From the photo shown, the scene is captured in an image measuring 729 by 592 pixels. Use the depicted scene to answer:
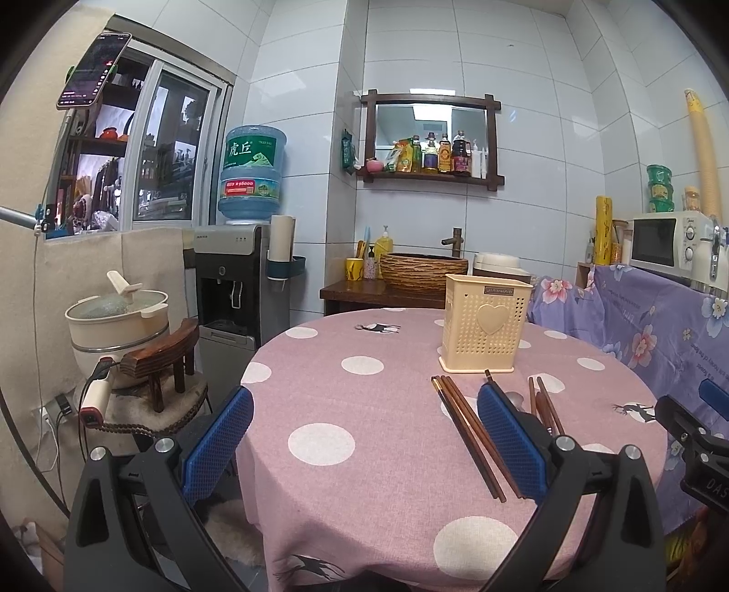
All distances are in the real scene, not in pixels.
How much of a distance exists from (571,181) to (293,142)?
4.890 feet

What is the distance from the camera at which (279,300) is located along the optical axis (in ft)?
3.757

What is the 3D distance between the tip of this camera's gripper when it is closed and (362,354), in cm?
38.3

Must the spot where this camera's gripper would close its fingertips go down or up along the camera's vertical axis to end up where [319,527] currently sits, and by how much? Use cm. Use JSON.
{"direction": "down", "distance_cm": 14.2}

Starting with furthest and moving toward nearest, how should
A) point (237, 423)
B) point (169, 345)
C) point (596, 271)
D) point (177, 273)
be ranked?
point (596, 271) → point (177, 273) → point (169, 345) → point (237, 423)

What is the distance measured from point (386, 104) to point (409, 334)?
1.397 m

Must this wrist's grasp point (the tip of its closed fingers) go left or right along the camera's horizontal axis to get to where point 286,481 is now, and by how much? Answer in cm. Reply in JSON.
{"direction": "left", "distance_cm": 7.1}

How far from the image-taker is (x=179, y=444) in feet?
0.211

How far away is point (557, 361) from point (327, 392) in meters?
0.464

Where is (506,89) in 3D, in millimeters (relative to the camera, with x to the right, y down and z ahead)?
(824, -1261, 1102)

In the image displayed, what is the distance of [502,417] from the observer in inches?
3.37

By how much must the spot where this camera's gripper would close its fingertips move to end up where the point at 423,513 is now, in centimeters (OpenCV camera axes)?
(4.9, 13.8, 5.1)

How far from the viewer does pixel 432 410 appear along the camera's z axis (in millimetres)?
338

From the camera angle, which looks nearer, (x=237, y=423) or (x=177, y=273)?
(x=237, y=423)

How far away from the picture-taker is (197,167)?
946 millimetres

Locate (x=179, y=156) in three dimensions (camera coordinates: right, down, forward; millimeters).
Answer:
(-812, -651, 891)

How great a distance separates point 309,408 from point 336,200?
1.056 meters

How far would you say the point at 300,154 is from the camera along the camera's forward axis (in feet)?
3.539

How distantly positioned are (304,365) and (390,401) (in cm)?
16.8

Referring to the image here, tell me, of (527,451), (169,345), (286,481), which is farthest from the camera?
(169,345)

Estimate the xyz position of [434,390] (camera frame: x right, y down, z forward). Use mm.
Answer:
(102, 125, 391)

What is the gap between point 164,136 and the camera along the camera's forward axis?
0.785 metres

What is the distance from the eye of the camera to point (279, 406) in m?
0.328

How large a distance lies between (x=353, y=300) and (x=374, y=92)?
122.5cm

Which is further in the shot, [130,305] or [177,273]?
[177,273]

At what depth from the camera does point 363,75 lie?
1.280 metres

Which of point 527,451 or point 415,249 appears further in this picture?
point 415,249
